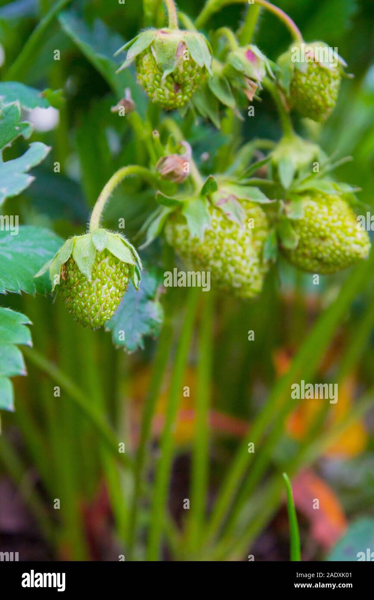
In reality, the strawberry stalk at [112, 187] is 0.1in wide.
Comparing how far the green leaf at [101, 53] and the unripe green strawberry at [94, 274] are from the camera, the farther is the green leaf.
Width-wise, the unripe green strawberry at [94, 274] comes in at 0.9in.
